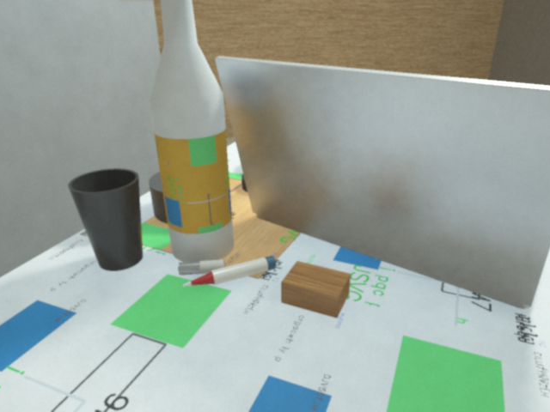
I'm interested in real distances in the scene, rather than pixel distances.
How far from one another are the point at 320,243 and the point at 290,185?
3.31 inches

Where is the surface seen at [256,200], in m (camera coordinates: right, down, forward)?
(-0.025, -0.008, 0.565)

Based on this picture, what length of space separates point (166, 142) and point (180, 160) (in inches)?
0.91

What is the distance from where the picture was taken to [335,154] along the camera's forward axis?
43.3cm

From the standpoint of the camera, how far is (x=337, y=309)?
39.6 cm

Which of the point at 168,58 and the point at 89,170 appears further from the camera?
the point at 89,170

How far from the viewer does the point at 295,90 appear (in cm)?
41.7

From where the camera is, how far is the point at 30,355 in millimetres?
369

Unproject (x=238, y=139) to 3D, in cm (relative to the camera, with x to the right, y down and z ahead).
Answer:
(-4.5, -8.2, 51.4)

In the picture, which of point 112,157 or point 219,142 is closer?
point 219,142

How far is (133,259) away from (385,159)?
30.2 centimetres

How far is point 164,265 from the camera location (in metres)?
0.489

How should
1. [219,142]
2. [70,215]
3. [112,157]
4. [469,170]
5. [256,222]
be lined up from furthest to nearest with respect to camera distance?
[112,157] → [70,215] → [256,222] → [219,142] → [469,170]

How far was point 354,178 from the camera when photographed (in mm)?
437

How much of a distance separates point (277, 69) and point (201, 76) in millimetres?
75

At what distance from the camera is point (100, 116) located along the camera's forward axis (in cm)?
93.8

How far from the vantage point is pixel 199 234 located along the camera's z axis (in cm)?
47.2
